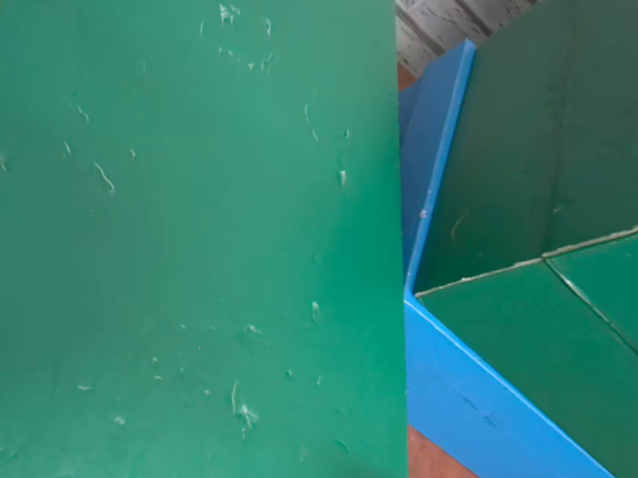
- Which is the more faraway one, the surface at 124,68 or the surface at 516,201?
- The surface at 516,201.
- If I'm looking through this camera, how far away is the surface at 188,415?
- 21.3 cm.
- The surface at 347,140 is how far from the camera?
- 33.2 cm.
